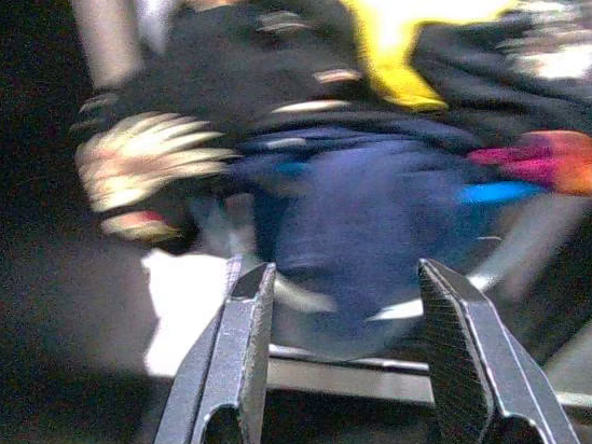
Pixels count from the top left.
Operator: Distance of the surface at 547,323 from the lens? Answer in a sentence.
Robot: From the viewpoint of this photo, the surface at 547,323 is 82.9 centimeters away.
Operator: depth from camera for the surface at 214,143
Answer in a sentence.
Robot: From the viewpoint of this photo, the surface at 214,143 is 29.8 centimeters away.
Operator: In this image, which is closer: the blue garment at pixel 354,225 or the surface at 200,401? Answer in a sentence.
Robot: Measured from the camera, the closer of the blue garment at pixel 354,225 and the surface at 200,401 is the surface at 200,401.
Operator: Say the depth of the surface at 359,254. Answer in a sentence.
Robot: The surface at 359,254 has a depth from the camera of 28.0 centimeters.
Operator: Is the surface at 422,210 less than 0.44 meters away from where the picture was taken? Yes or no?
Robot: Yes.
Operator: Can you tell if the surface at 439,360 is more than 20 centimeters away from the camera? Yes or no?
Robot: No.
